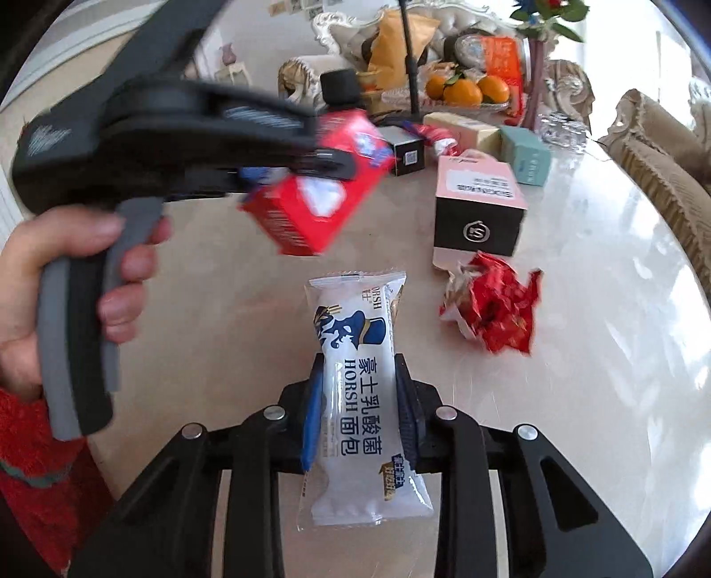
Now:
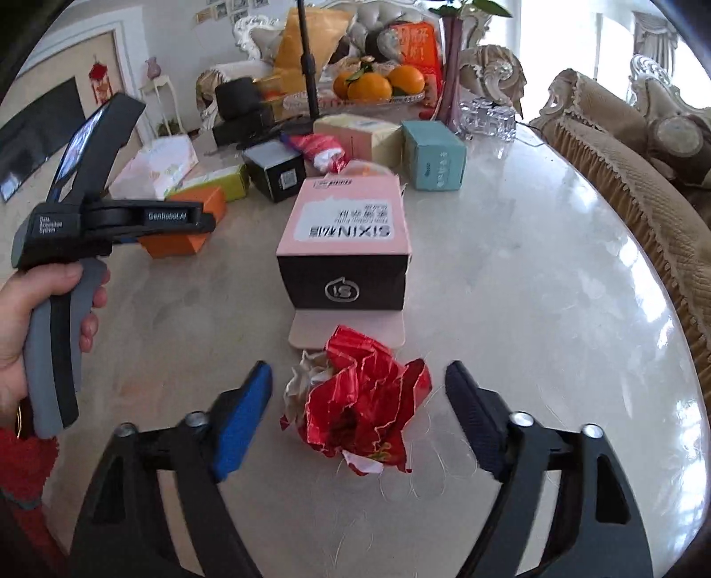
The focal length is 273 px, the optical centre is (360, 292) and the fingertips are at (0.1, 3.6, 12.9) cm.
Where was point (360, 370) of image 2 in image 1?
[502, 272]
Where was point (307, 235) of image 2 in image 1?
[456, 188]
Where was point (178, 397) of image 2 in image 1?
[324, 302]
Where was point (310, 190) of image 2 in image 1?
[449, 163]
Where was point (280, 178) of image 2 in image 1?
[404, 156]
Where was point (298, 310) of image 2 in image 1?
[437, 247]
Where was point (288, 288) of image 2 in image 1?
[437, 225]
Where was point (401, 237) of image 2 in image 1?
[520, 200]
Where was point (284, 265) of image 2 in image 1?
[440, 205]
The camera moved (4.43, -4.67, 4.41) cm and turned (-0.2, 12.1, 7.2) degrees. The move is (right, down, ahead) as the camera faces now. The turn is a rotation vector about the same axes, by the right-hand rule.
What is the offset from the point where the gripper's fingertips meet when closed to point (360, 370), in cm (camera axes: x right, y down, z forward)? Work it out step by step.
Match in image 1: (502, 272)
Lens distortion: large, but it has little effect on this depth
Corrected for the turn = (502, 272) rotated by (0.2, -12.1, -7.2) degrees = (432, 260)
Parallax in y = 260 - 370 = -110 px
Pixels from centre = 260 - 292 = -32 px
Depth = (focal length × move down - pixels from centre × move ahead) / parallax = (273 × (-4.67) - (-32) × 4.41) / (-110) = (-1274.91 - (-141.12)) / (-110) = -1133.79 / (-110) = 10.3 cm
Right of the camera ≈ 0.0 cm
Down from the camera ≈ 3.1 cm
From the fingertips = (right, down, depth) - fingertips = (0.0, 3.1, 10.3) - (0.1, 3.6, 12.9) = (-0.1, -0.5, -2.6) cm
If I closed now, would that point be between the fingertips? maybe
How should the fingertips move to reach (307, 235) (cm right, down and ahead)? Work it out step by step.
Match in image 1: (456, 188)
Lens distortion: too large to triangulate
Estimated depth ≈ 12.8 cm
Right of the camera = (x - centre x) × depth / focal length = (307 - 360) × 12.8 / 273 = -2.5 cm
Down from the camera = (y - centre y) × depth / focal length = (235 - 292) × 12.8 / 273 = -2.7 cm
From the fingertips = (right, down, depth) - fingertips = (-2.5, -2.7, 12.8) - (0.1, 3.6, 12.9) = (-2.6, -6.3, -0.1) cm
If I closed now, would that point be between the fingertips? no
